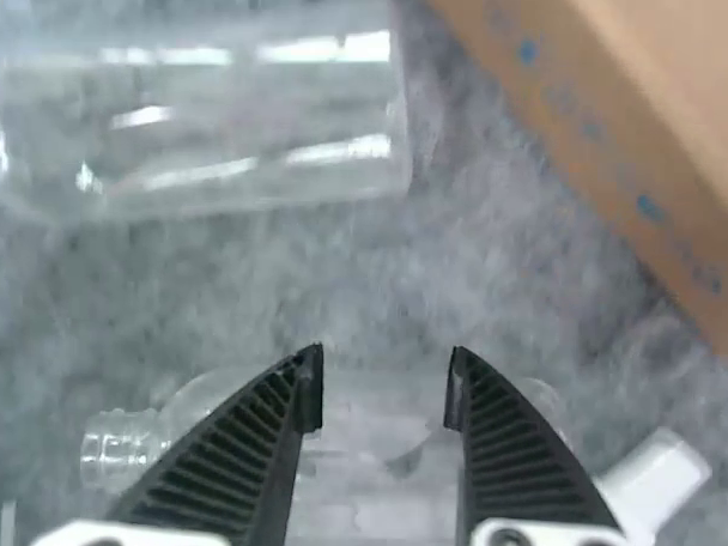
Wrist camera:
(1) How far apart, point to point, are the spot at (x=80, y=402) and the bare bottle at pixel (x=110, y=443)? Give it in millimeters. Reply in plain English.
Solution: Measured in 3D, the distance from the spot at (x=80, y=402) to the bare bottle at pixel (x=110, y=443) is 14 mm.
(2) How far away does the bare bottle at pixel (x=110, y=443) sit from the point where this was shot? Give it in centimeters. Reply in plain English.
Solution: The camera is separated from the bare bottle at pixel (x=110, y=443) by 15.6 cm.
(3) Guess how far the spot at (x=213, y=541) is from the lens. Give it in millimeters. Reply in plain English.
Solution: The spot at (x=213, y=541) has a depth from the camera of 74 mm.
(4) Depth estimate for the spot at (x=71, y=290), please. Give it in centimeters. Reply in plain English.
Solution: The spot at (x=71, y=290) is at a depth of 15.4 cm.
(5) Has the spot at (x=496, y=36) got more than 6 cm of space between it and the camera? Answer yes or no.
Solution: yes
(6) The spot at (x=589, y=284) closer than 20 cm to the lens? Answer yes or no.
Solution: yes
